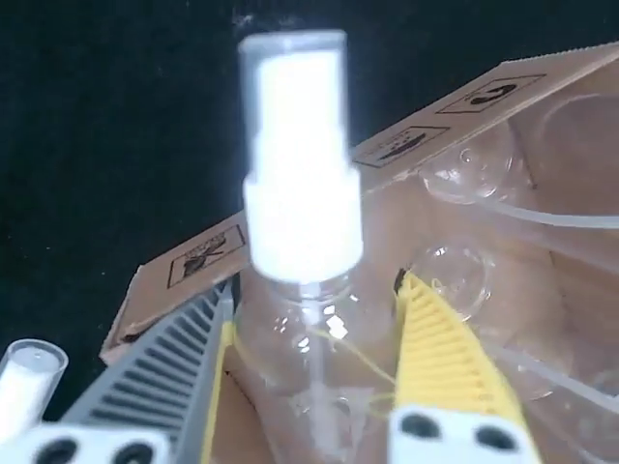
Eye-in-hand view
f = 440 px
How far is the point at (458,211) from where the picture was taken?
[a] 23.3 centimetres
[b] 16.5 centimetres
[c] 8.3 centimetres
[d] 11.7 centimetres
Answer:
[b]
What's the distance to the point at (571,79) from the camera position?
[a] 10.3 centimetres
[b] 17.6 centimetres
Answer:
[a]
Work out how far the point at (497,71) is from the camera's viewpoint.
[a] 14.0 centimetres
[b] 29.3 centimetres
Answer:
[a]
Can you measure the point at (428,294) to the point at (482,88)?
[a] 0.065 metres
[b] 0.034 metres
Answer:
[a]
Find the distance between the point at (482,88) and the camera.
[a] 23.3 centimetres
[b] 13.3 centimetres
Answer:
[b]
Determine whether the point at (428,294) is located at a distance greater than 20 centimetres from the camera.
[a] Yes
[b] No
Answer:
[b]
